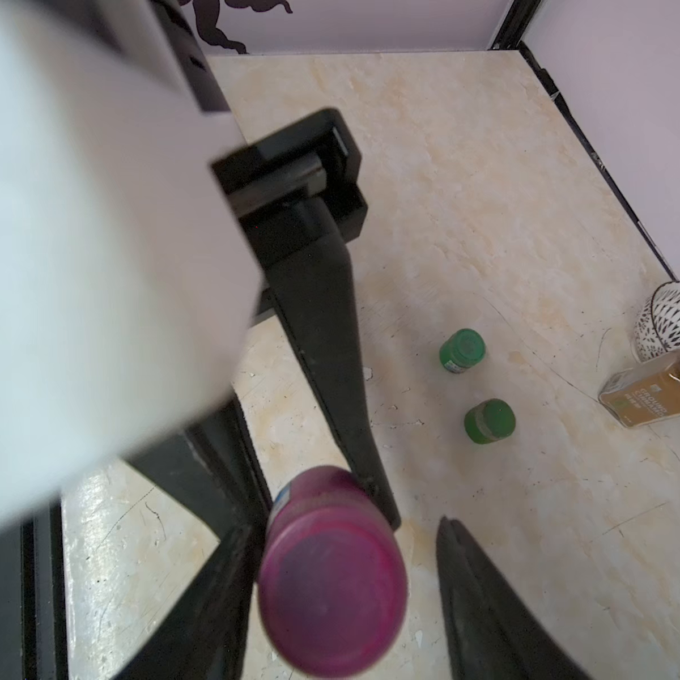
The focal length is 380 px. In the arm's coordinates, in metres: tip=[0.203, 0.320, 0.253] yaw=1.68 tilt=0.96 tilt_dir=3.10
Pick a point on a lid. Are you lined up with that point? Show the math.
Lid: at (330, 594)
Where the gripper would land, going straight down: (345, 545)
Offset right in the image ≈ -0.006 m
Offset up in the image ≈ -0.008 m
Image right, in the arm's axes = (cos(yaw), sin(yaw)) = (cos(1.68), sin(1.68)) = (-0.109, 0.994)
Image up, in the arm's axes = (-sin(yaw), cos(yaw)) = (-0.994, -0.109)
Move = offset right · image right + offset up · image up = -0.006 · (-0.109, 0.994) + (-0.008) · (-0.994, -0.109) = (0.009, -0.005) m
New position = tip + move = (0.203, 0.320) + (0.009, -0.005) = (0.212, 0.315) m
Distance to move = √(0.009² + (-0.005)²) = 0.010 m
Lined up (within 0.02 m)? 0.010 < 0.02, so yes
